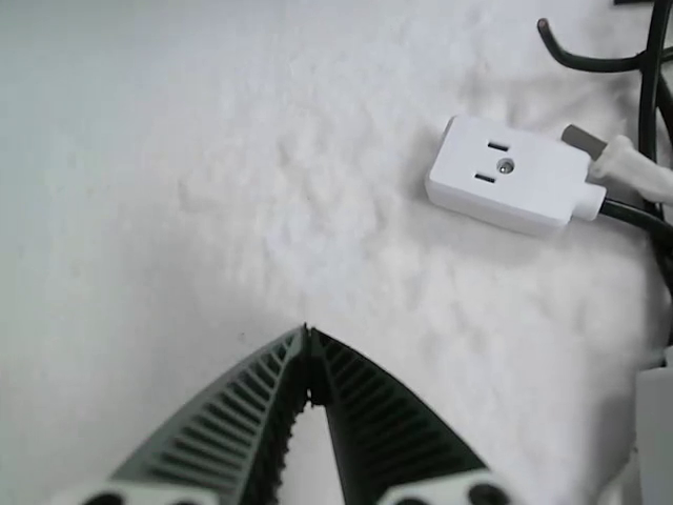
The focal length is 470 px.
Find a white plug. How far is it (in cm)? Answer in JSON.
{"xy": [519, 181], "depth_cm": 16.0}
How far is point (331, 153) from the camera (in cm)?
20.5
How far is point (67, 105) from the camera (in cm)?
26.2
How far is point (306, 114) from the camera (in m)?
0.215
